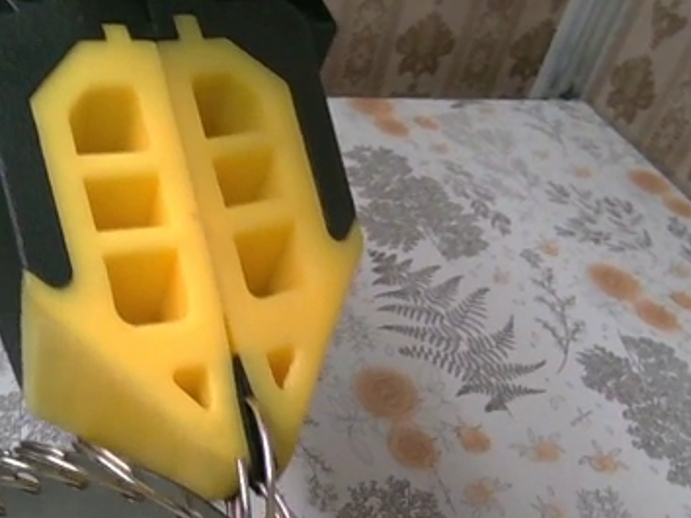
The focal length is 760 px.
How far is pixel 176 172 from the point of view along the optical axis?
106 mm

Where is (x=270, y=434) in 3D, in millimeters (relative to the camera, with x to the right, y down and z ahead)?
(-10, 24, 103)

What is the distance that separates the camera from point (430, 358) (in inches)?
19.20

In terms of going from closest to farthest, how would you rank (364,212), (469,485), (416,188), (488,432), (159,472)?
(159,472) < (469,485) < (488,432) < (364,212) < (416,188)

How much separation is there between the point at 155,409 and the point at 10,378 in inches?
13.49

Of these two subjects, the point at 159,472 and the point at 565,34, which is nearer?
the point at 159,472

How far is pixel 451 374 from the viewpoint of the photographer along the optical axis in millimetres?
481

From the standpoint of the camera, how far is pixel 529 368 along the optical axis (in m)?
0.50

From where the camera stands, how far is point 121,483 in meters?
0.11

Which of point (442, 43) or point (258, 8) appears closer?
point (258, 8)

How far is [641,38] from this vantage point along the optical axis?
842mm

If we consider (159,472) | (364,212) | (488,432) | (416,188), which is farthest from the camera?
(416,188)

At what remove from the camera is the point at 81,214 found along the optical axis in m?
0.10

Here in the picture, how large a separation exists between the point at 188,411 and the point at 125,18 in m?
0.06

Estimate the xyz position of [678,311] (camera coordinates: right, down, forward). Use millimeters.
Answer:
(246, 41, 590)

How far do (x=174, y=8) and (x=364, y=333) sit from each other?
38.9 cm

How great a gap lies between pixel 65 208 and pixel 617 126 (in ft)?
2.75

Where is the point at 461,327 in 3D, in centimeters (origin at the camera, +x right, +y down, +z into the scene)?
(7.7, 4.7, 51.9)

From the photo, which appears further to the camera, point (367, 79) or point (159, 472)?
point (367, 79)

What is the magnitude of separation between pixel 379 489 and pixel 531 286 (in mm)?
233

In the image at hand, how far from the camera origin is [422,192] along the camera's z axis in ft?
2.11

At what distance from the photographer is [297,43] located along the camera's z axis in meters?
0.12

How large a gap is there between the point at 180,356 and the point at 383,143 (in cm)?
60.5
